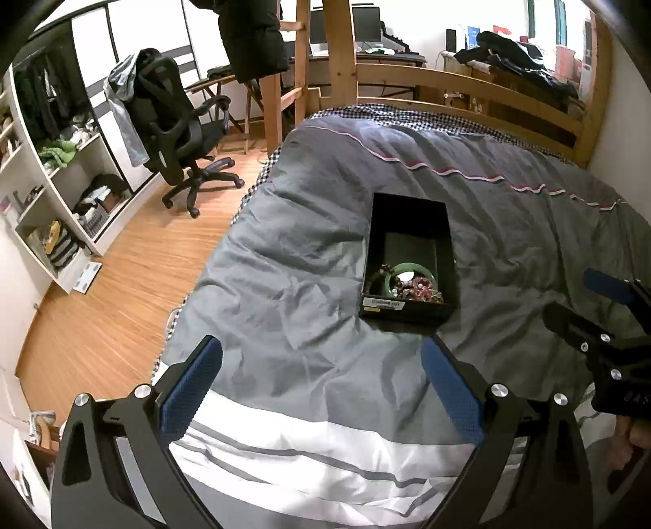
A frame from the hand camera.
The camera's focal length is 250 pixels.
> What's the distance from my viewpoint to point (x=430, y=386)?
About 0.236 meters.
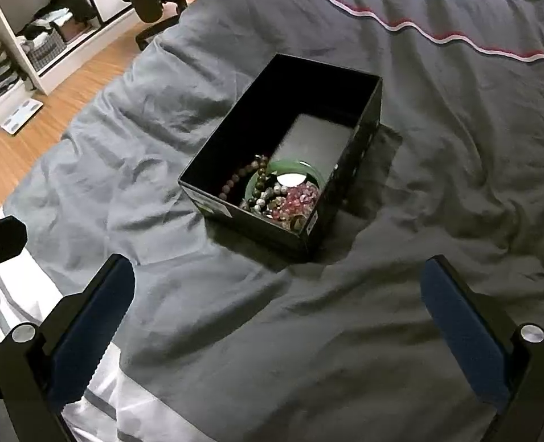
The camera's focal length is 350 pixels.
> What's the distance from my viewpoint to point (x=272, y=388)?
About 0.218 meters.
